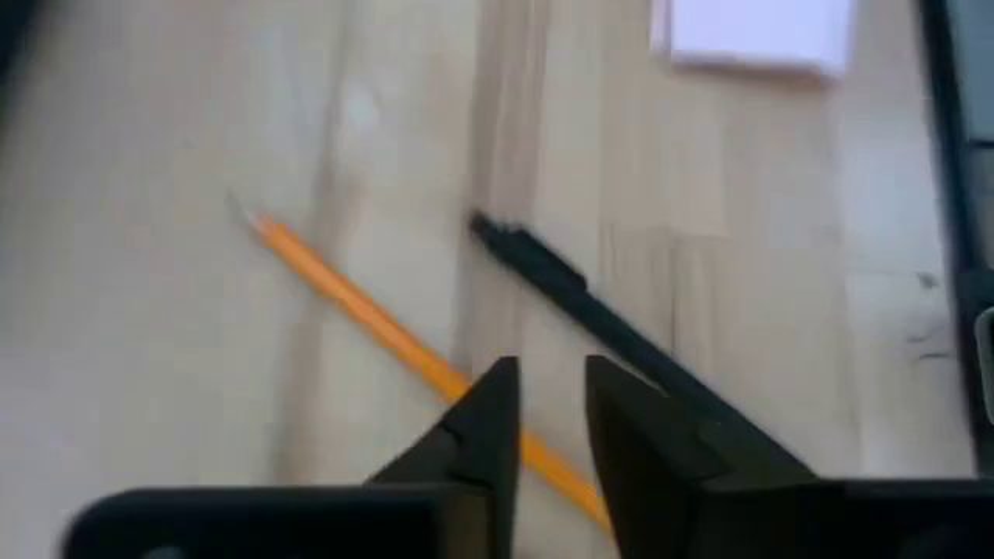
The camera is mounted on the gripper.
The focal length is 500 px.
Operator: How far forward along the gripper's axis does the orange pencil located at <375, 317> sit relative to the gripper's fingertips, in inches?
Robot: 1.7in
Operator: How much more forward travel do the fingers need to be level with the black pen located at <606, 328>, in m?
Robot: 0.052m
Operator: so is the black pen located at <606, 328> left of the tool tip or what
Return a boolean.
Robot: False
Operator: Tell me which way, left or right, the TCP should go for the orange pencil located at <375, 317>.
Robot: Left
